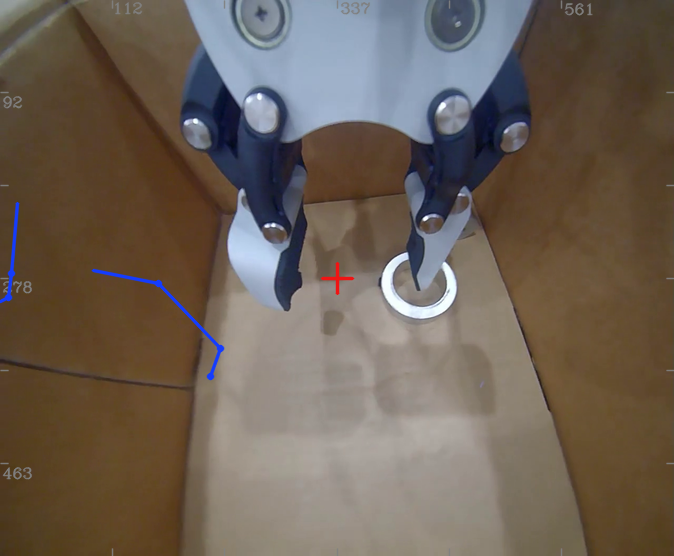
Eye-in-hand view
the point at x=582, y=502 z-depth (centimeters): 11.7
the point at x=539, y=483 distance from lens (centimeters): 12.7
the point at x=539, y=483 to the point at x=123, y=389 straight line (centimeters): 21.8
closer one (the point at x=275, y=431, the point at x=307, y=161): point at x=275, y=431
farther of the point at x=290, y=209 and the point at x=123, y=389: point at x=123, y=389
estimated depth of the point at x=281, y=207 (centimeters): 8.1
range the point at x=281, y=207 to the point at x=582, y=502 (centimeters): 20.3
